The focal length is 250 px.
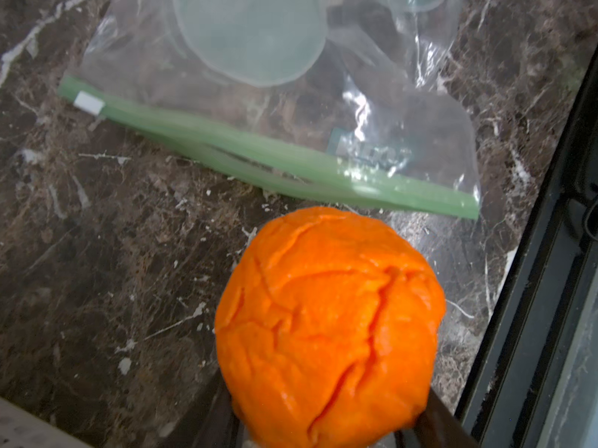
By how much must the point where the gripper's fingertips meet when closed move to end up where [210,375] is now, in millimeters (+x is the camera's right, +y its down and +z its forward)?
(-65, 44, 77)

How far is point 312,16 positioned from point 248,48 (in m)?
0.057

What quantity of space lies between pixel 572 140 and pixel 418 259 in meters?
0.238

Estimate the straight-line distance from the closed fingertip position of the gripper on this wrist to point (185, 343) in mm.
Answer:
117

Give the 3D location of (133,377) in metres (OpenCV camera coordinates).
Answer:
(-0.108, 0.094, 0.173)

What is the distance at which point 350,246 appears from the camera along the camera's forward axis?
7.4 centimetres

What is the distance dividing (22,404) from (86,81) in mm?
204

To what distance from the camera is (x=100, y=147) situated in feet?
0.611

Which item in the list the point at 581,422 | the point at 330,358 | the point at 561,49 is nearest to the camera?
the point at 330,358

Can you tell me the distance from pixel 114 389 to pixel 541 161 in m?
0.351

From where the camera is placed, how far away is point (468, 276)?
0.182m

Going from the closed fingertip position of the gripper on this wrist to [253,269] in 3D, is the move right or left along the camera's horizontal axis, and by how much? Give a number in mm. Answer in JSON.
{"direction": "left", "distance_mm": 20}

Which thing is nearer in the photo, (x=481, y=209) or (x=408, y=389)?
(x=408, y=389)

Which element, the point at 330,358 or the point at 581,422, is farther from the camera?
the point at 581,422

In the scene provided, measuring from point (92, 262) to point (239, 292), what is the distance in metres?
0.158

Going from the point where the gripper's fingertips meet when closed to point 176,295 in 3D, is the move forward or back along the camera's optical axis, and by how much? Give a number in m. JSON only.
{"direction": "forward", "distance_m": 0.083}

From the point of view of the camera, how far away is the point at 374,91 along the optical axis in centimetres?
19.3

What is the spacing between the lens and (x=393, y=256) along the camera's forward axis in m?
0.073

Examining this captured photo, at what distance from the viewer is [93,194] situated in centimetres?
18.3

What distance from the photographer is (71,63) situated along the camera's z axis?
0.628ft

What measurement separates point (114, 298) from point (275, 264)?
15.9cm

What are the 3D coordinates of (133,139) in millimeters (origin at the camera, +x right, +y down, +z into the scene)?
(-117, -56, 187)

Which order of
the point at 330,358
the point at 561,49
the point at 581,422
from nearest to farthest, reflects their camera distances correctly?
the point at 330,358, the point at 581,422, the point at 561,49

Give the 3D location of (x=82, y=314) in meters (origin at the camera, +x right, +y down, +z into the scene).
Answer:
(-0.142, 0.056, 0.176)

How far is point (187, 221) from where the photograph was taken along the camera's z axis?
0.598ft

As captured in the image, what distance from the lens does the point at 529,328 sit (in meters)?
0.179
